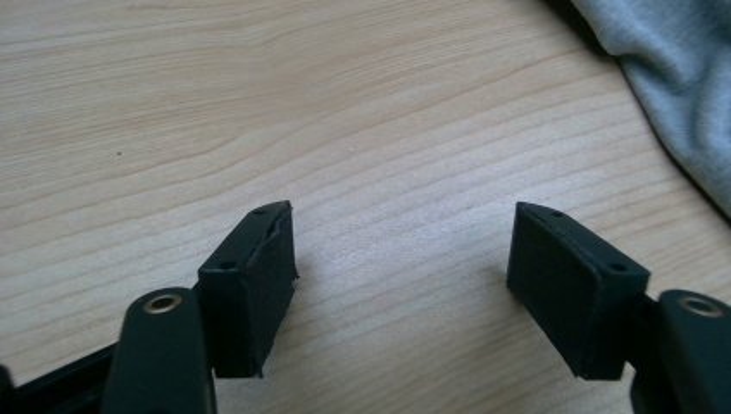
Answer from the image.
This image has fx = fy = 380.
What distance is the point at (502, 30) from the camera at?
1: 0.745 metres
2: 0.164 metres
3: 0.450 metres
4: 0.271 metres
2: 0.164 metres
What distance is the point at (416, 240) from the camera at?
1: 0.113 metres
2: 0.203 metres
1: 0.113 metres
What distance is the point at (393, 204) from the camera at?
1: 0.061 metres
2: 0.119 metres
3: 0.031 metres
2: 0.119 metres
What distance is the point at (478, 69) from the camera at?
1: 0.046 metres
2: 0.083 metres
3: 0.151 metres
3: 0.151 metres
What distance is the point at (447, 178) from the camera at?
1: 0.063 metres
2: 0.032 metres
3: 0.124 metres
4: 0.244 metres
3: 0.124 metres
What distance is the point at (330, 135) from the camera at?
1: 0.075 metres
2: 0.133 metres
2: 0.133 metres
Compute the depth of the point at (352, 382) in camera coordinates.
1: 0.284 metres
2: 0.093 metres
3: 0.163 metres
4: 0.497 metres
2: 0.093 metres
So how far is the point at (447, 178) from the point at (502, 30)?
1: 0.040 metres
2: 0.181 metres
3: 0.086 metres
4: 0.384 metres
3: 0.086 metres
